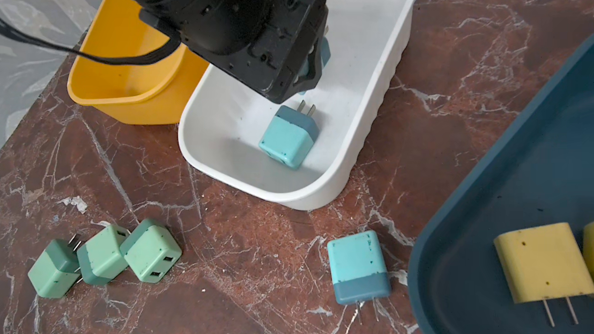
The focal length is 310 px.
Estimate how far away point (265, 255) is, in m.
0.29
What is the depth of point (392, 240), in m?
0.26
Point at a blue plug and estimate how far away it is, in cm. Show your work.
Pixel: (292, 130)
Opposite edges: (277, 160), (303, 113)
Apparent size = sqrt((303 - 277)^2 + (160 - 113)^2) = 54 px
Physical size ≈ 4.8 cm
Depth = focal length * physical size / apparent size = 310 * 4.8 / 54 = 27.6 cm
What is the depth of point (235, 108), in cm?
33.0
